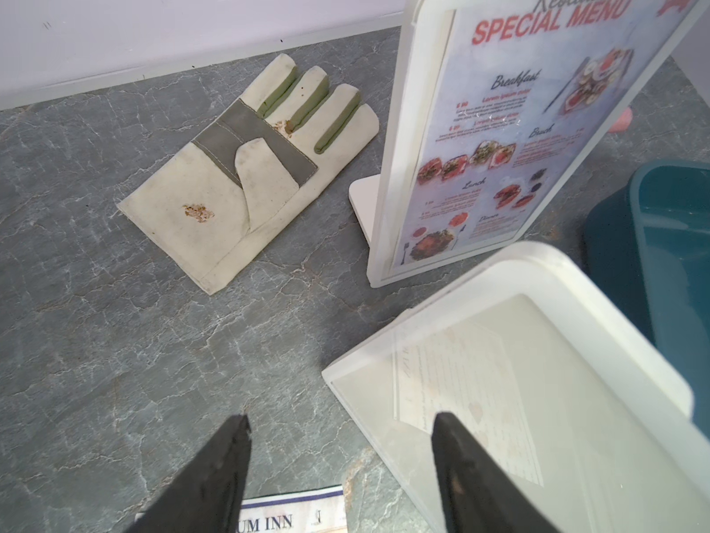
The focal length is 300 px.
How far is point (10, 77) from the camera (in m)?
0.318
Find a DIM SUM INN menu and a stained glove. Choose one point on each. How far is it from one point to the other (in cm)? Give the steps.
DIM SUM INN menu: pixel (542, 61), depth ~ 14.9 cm
Stained glove: pixel (214, 206), depth ~ 30.1 cm
Gap across the image ~ 22.9 cm
Depth gap = 30.1 - 14.9 = 15.2 cm
Distance = sqrt(gap across the image**2 + depth gap**2) = sqrt(22.9**2 + 15.2**2) = 27.5 cm
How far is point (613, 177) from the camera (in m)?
0.359
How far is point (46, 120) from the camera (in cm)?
31.5
